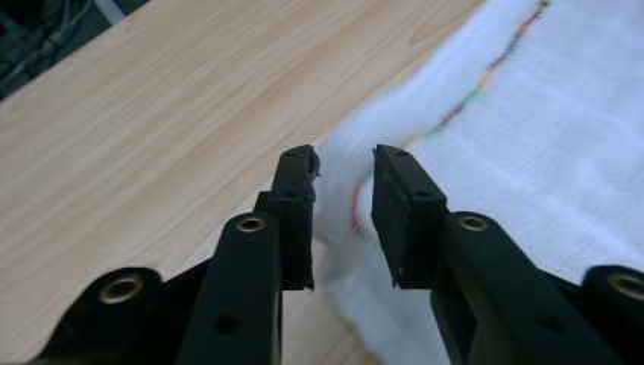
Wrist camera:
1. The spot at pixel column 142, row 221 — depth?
That's 0.162 m.
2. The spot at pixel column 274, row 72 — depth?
That's 0.191 m.
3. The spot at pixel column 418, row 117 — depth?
That's 0.158 m.
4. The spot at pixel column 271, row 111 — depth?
That's 0.179 m.
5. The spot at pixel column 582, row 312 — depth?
That's 0.061 m.
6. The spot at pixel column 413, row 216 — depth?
That's 0.079 m.
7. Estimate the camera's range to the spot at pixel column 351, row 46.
It's 0.190 m away.
